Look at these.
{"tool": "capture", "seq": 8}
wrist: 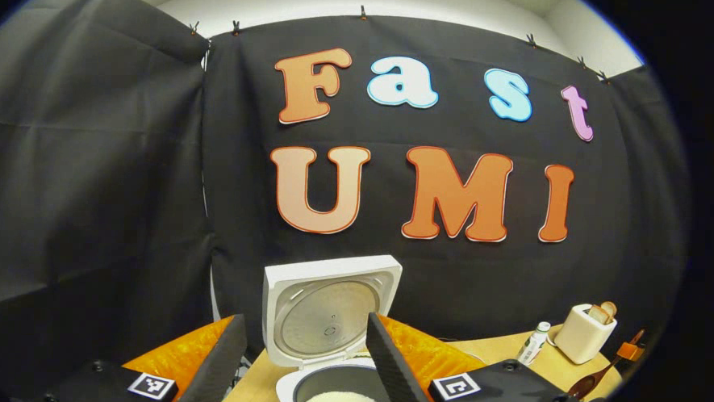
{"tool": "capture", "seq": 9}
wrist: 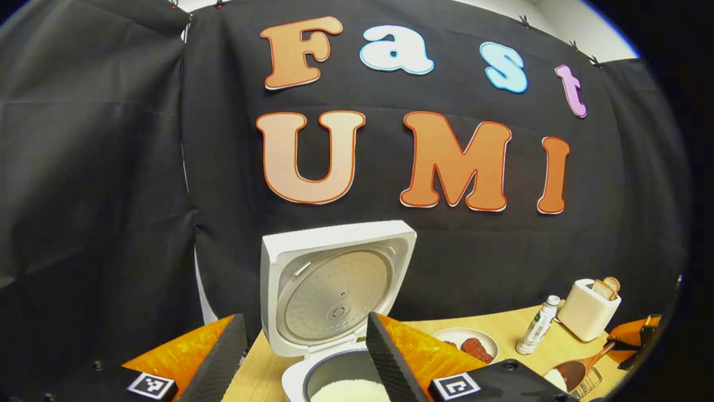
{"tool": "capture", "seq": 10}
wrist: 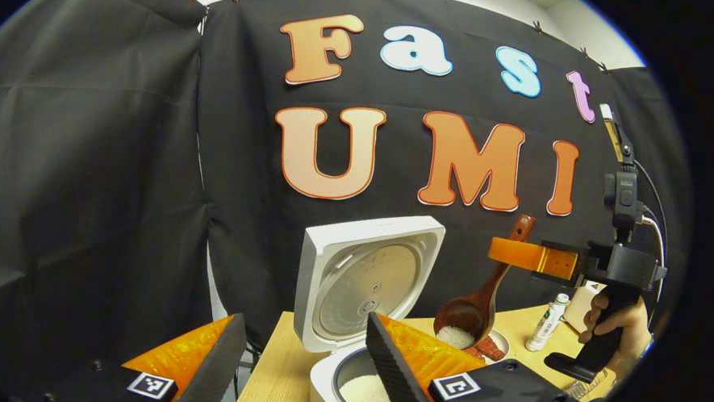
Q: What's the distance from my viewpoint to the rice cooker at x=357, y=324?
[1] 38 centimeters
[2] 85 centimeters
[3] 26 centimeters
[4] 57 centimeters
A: 1
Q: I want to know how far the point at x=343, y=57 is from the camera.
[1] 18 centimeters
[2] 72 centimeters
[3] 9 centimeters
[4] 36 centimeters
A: 2
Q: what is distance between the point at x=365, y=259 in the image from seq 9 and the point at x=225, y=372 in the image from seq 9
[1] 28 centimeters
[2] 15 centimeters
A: 1
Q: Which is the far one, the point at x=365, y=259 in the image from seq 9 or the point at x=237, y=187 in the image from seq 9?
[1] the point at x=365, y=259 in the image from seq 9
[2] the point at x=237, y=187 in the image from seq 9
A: 2
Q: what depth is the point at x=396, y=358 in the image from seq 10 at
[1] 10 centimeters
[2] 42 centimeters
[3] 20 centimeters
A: 1
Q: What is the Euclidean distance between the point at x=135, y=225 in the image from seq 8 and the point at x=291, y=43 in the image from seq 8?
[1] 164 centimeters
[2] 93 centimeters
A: 2
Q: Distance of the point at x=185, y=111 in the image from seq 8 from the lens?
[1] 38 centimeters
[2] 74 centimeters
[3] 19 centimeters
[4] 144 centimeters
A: 2
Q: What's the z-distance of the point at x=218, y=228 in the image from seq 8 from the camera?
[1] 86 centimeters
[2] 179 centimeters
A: 1
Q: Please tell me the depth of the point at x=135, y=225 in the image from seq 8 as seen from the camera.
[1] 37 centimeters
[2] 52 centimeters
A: 2
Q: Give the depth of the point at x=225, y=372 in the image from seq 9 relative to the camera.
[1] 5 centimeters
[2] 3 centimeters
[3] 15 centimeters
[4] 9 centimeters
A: 4
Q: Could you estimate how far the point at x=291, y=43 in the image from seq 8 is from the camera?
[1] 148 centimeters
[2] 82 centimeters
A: 2
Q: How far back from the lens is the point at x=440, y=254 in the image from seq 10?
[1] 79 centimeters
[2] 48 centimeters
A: 1
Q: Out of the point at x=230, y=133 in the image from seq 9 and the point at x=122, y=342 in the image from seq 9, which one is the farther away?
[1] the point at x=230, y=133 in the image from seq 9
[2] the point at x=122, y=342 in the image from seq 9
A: 1
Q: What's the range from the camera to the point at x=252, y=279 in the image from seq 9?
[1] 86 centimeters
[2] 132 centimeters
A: 1
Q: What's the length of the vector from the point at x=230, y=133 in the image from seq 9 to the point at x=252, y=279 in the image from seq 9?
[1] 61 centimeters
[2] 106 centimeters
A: 1
